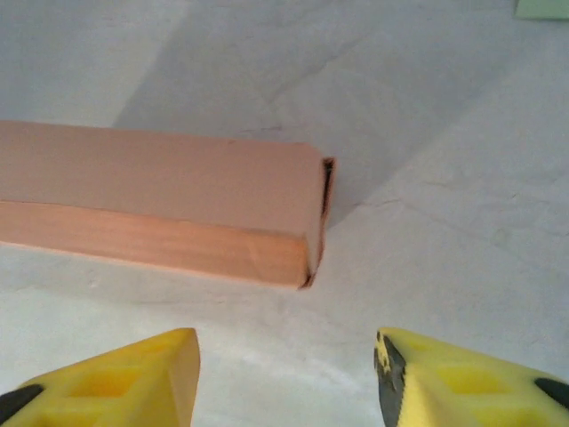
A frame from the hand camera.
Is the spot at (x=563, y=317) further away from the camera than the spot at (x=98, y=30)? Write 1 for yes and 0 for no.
0

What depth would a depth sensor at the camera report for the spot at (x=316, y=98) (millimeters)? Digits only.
205

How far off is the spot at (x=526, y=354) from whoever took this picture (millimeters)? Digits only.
196

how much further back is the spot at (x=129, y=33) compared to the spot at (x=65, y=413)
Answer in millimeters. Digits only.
161

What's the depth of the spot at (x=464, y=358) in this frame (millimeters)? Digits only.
72

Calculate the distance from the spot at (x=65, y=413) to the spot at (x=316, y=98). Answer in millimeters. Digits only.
188

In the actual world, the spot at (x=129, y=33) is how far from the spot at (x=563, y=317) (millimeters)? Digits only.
307

